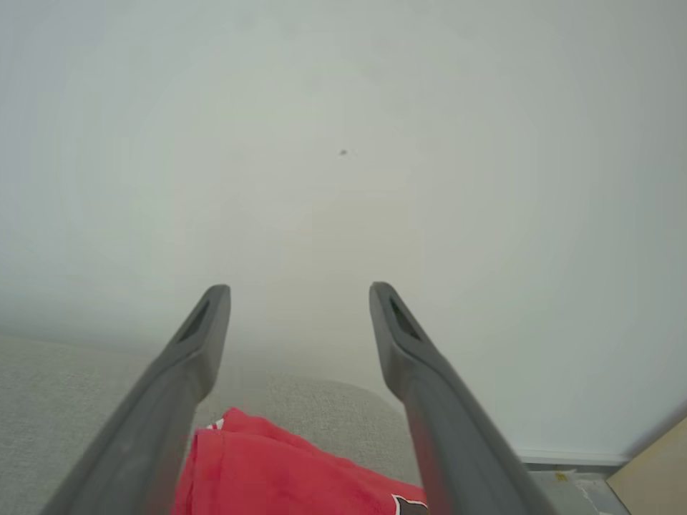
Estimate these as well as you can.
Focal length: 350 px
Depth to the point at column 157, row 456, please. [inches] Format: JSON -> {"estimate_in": 2.2}
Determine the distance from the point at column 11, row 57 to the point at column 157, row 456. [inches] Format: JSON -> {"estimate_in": 14.9}
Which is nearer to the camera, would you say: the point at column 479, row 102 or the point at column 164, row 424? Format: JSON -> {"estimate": "point at column 164, row 424"}
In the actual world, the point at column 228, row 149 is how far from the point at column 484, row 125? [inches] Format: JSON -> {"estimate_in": 9.8}
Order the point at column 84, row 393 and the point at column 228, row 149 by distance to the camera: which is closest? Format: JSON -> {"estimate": "point at column 84, row 393"}
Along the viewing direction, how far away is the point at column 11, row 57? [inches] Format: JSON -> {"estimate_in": 10.4}
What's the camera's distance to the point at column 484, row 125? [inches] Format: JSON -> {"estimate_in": 14.3}
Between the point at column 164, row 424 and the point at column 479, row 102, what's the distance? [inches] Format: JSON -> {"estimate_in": 14.9}
